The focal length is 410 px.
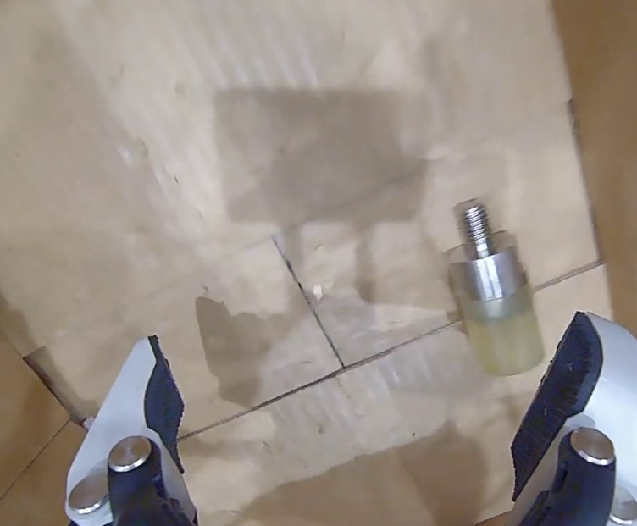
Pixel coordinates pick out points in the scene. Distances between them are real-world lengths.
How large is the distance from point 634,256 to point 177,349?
0.543 ft

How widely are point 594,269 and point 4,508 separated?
22.7 centimetres

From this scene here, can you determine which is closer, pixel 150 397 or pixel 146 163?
pixel 150 397

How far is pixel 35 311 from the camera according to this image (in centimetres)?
15.3

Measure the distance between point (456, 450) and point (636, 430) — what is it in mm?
113

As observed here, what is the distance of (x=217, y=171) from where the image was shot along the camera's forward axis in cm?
13.9

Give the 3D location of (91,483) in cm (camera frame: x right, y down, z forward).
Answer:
(-4.7, 4.5, 8.1)

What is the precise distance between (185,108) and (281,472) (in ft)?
0.482

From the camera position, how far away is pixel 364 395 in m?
0.162

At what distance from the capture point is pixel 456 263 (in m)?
0.142

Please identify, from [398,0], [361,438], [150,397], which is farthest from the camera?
[361,438]

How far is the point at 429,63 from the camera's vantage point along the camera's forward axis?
12.8 centimetres

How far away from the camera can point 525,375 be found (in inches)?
6.25

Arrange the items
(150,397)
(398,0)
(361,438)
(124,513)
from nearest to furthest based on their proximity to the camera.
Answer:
(124,513)
(150,397)
(398,0)
(361,438)

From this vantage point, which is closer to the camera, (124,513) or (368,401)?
(124,513)

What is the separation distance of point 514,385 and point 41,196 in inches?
7.39

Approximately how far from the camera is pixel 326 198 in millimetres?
141

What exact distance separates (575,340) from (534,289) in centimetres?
5.9

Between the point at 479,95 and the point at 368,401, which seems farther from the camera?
the point at 368,401

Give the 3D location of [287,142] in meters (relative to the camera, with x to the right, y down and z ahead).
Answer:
(-0.012, -0.037, 0.136)

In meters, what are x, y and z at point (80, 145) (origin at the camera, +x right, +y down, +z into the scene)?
(-0.075, -0.036, 0.139)

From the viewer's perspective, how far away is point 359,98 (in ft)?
0.431

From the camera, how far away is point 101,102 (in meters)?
0.136
